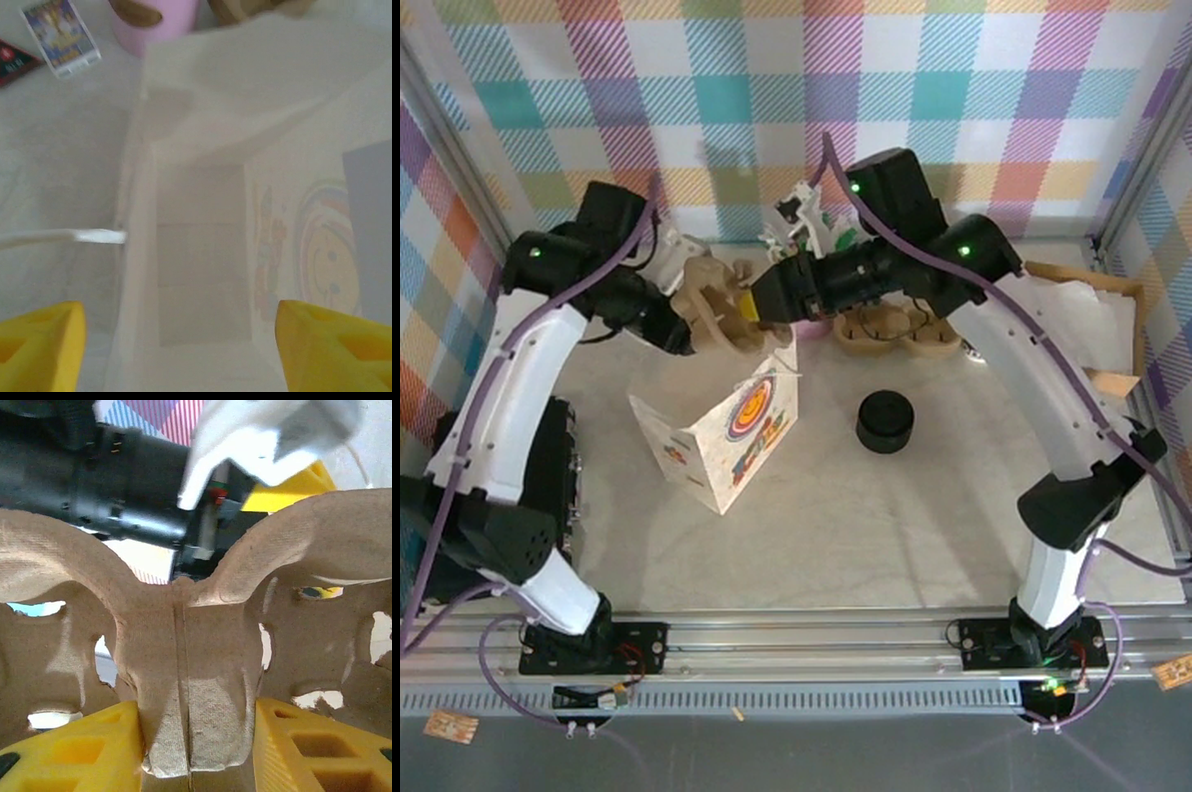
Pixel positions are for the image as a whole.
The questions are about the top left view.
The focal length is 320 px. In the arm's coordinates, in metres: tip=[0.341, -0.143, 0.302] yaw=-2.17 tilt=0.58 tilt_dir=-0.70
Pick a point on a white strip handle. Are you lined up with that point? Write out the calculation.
White strip handle: pixel (27, 239)
Spot straight below the gripper: (163, 256)
Gap right in the image ~ -0.156 m
Gap up in the image ~ 0.021 m
Image right, in the arm's axes = (cos(yaw), sin(yaw)) = (cos(-2.17), sin(-2.17)) = (-0.564, -0.826)
Image up, in the arm's axes = (-sin(yaw), cos(yaw)) = (0.826, -0.564)
Move = gap right * image right + gap up * image up = -0.156 * (-0.564, -0.826) + 0.021 * (0.826, -0.564) = (0.105, 0.117) m
Goal = tip + move = (0.341, -0.143) + (0.105, 0.117) = (0.446, -0.026) m
Length of the move = sqrt(0.105**2 + 0.117**2) = 0.157 m
Lined up (within 0.02 m)? 0.157 >= 0.02, so no
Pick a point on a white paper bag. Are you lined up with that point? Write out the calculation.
White paper bag: pixel (202, 245)
Spot straight below the gripper: (163, 256)
Gap right in the image ~ 0.046 m
Gap up in the image ~ 0.012 m
Image right, in the arm's axes = (cos(yaw), sin(yaw)) = (cos(-2.17), sin(-2.17)) = (-0.564, -0.826)
Image up, in the arm's axes = (-sin(yaw), cos(yaw)) = (0.826, -0.564)
Move = gap right * image right + gap up * image up = 0.046 * (-0.564, -0.826) + 0.012 * (0.826, -0.564) = (-0.016, -0.045) m
Goal = tip + move = (0.341, -0.143) + (-0.016, -0.045) = (0.325, -0.188) m
Length of the move = sqrt((-0.016)**2 + (-0.045)**2) = 0.048 m
Lined up (within 0.02 m)? 0.048 >= 0.02, so no
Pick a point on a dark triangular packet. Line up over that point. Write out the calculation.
Dark triangular packet: pixel (13, 61)
Spot straight below the gripper: (163, 256)
Gap right in the image ~ -0.175 m
Gap up in the image ~ 0.230 m
Image right, in the arm's axes = (cos(yaw), sin(yaw)) = (cos(-2.17), sin(-2.17)) = (-0.564, -0.826)
Image up, in the arm's axes = (-sin(yaw), cos(yaw)) = (0.826, -0.564)
Move = gap right * image right + gap up * image up = -0.175 * (-0.564, -0.826) + 0.230 * (0.826, -0.564) = (0.289, 0.015) m
Goal = tip + move = (0.341, -0.143) + (0.289, 0.015) = (0.630, -0.128) m
Length of the move = sqrt(0.289**2 + 0.015**2) = 0.289 m
Lined up before the move (within 0.02 m)? 0.289 >= 0.02, so no
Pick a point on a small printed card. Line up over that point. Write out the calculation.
Small printed card: pixel (60, 32)
Spot straight below the gripper: (163, 256)
Gap right in the image ~ -0.119 m
Gap up in the image ~ 0.260 m
Image right, in the arm's axes = (cos(yaw), sin(yaw)) = (cos(-2.17), sin(-2.17)) = (-0.564, -0.826)
Image up, in the arm's axes = (-sin(yaw), cos(yaw)) = (0.826, -0.564)
Move = gap right * image right + gap up * image up = -0.119 * (-0.564, -0.826) + 0.260 * (0.826, -0.564) = (0.282, -0.048) m
Goal = tip + move = (0.341, -0.143) + (0.282, -0.048) = (0.623, -0.191) m
Length of the move = sqrt(0.282**2 + (-0.048)**2) = 0.286 m
Lined up before the move (within 0.02 m)? 0.286 >= 0.02, so no
